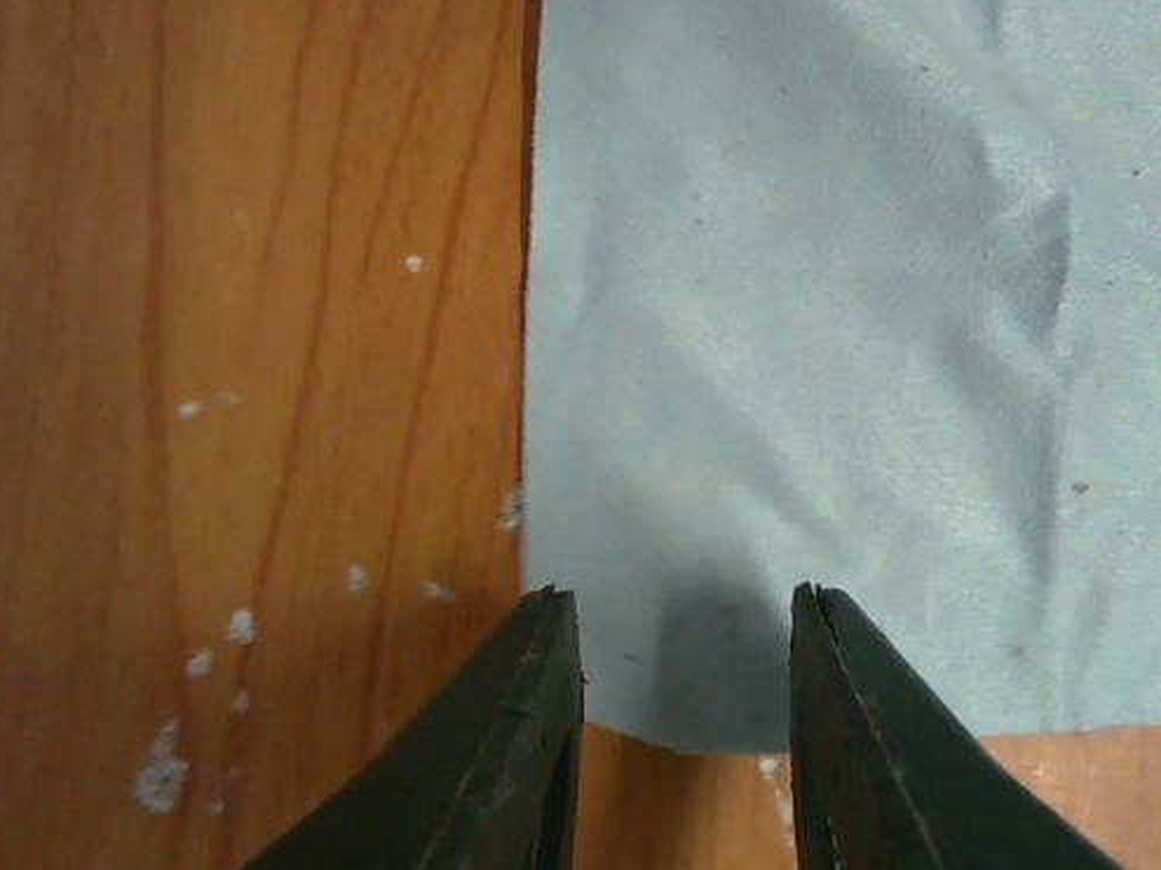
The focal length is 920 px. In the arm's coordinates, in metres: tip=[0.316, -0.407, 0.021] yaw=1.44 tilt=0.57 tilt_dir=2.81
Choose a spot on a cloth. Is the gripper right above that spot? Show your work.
Cloth: pixel (979, 280)
Spot straight below the gripper: (676, 630)
Error right in the image: about 0.037 m
Error up in the image: about 0.041 m
Image right, in the arm's axes = (cos(yaw), sin(yaw)) = (cos(1.44), sin(1.44)) = (0.130, 0.991)
Image up, in the arm's axes = (-sin(yaw), cos(yaw)) = (-0.991, 0.130)
Move = error right * image right + error up * image up = 0.037 * (0.130, 0.991) + 0.041 * (-0.991, 0.130) = (-0.036, 0.042) m
New position = tip + move = (0.316, -0.407) + (-0.036, 0.042) = (0.280, -0.365) m
Distance to move = sqrt((-0.036)^2 + 0.042^2) = 0.055 m
Lined up (within 0.02 m)? 0.055 >= 0.02, so no
